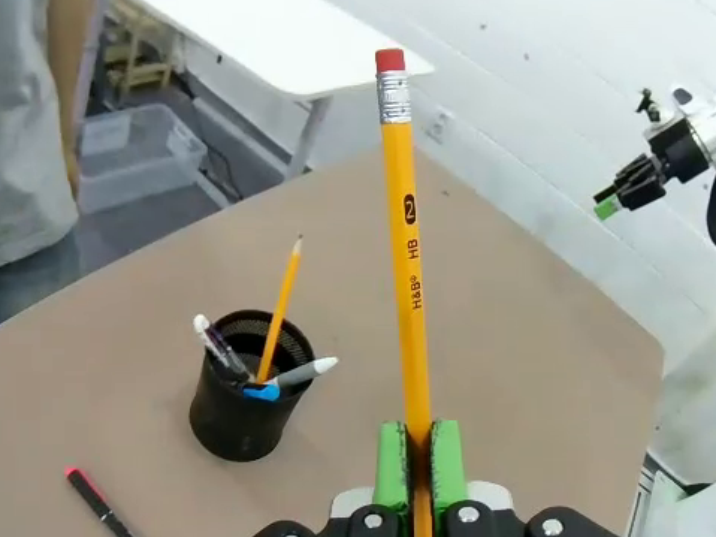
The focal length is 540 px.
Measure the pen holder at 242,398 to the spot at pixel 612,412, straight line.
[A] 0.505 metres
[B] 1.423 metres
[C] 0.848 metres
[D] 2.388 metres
[A]
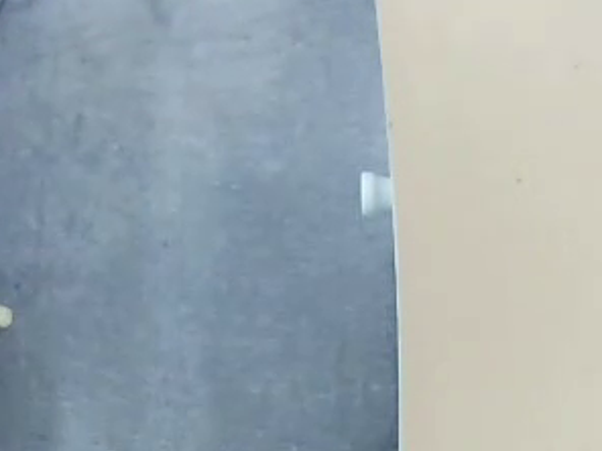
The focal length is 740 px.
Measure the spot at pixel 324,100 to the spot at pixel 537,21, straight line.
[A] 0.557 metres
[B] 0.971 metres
[B]
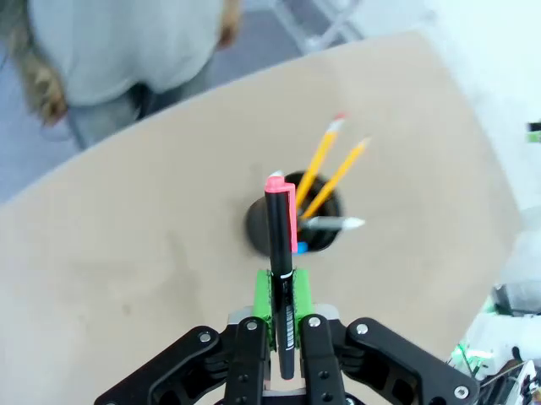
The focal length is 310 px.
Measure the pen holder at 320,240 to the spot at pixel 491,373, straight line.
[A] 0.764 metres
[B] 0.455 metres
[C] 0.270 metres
[A]
